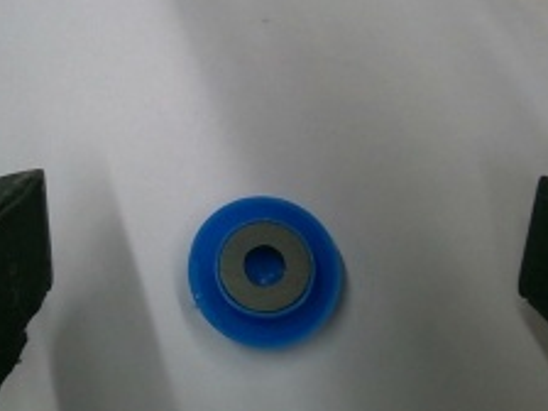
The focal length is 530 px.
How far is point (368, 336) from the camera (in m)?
0.104
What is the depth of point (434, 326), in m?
0.106
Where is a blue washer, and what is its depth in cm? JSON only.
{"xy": [262, 331], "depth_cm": 9.8}
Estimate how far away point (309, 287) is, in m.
0.100
